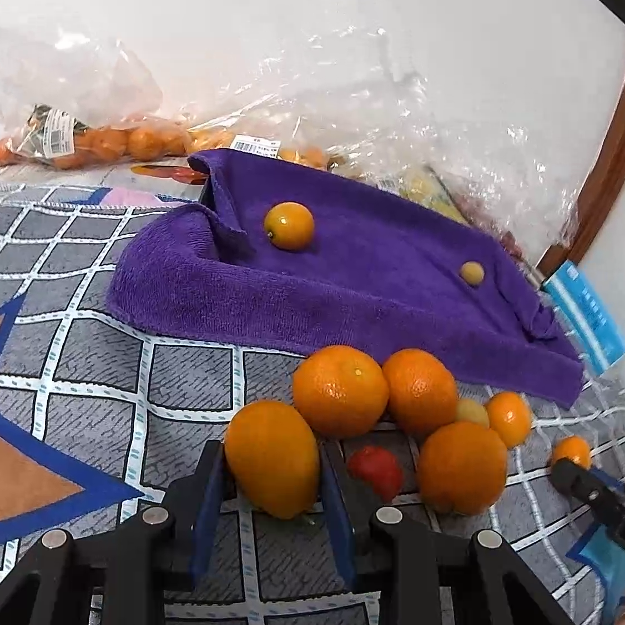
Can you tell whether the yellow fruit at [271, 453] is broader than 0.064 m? No
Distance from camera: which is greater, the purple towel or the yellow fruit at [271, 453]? The purple towel
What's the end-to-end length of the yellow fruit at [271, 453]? 0.04 m
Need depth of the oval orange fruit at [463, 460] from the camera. 0.11 m
